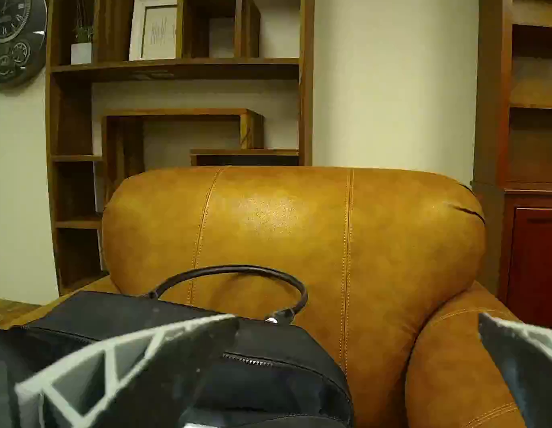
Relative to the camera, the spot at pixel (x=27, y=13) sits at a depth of 1.907 meters.
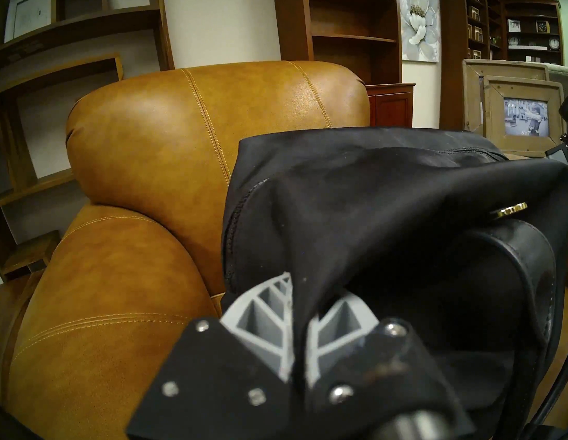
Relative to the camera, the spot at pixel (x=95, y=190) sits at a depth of 0.492 meters.
